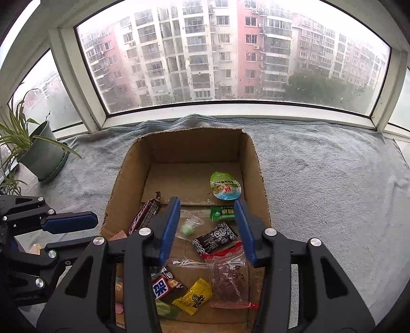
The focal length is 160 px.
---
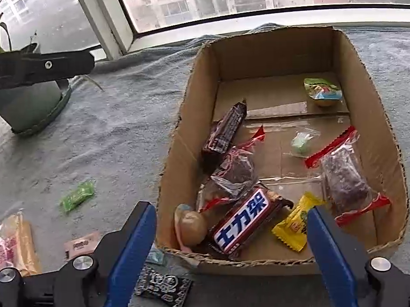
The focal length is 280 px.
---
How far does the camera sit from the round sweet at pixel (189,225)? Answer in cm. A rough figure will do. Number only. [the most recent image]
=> 20
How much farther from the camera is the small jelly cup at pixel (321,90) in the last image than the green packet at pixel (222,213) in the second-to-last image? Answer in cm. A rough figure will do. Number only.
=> 8
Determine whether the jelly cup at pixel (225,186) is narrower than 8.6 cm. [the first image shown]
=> Yes
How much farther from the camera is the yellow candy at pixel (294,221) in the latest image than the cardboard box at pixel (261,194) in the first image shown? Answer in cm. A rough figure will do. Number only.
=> 5
